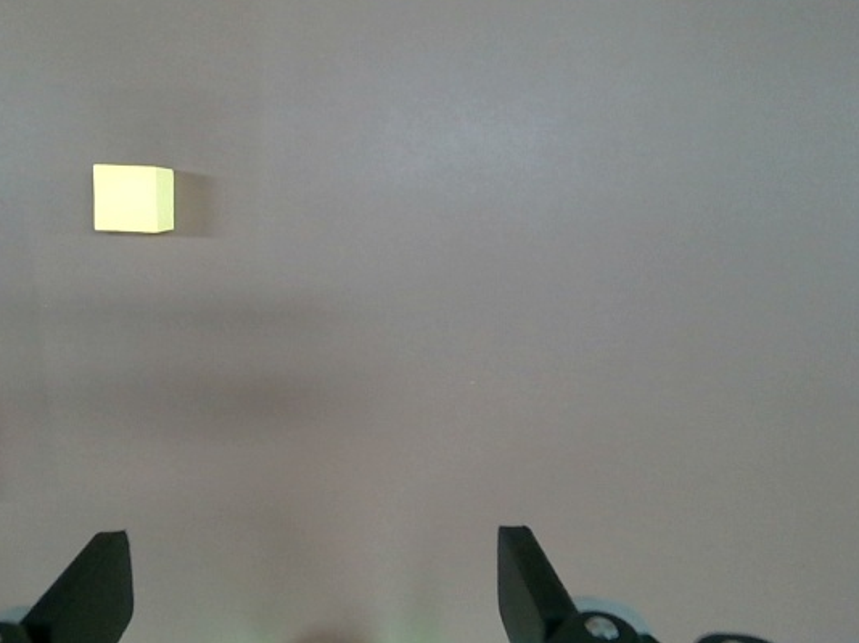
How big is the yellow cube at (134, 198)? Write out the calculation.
Physical size ≈ 7.4 cm
Edge pixels: (94, 198), (172, 198)
Size in pixels = 172 − 94 = 78 px
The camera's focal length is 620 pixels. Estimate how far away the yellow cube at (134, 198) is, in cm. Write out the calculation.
Distance = focal length × physical size / size in pixels = 620 × 7.4 / 78 = 58.8 cm
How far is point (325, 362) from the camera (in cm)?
68.1
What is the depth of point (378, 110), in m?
0.635
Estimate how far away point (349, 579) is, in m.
0.726
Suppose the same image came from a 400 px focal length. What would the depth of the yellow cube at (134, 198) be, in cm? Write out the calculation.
Distance = focal length × physical size / size in pixels = 400 × 7.4 / 78 = 37.9 cm
